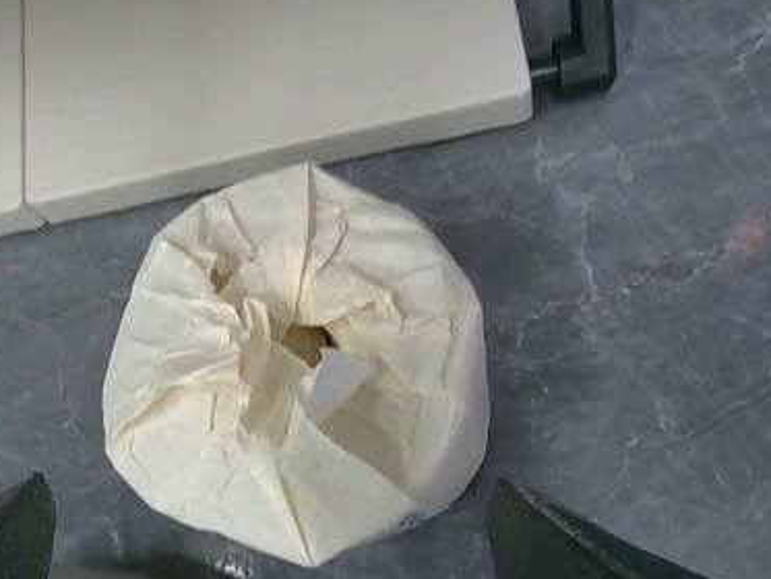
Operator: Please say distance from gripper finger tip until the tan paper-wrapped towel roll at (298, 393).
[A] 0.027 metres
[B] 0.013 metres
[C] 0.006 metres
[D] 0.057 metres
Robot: D
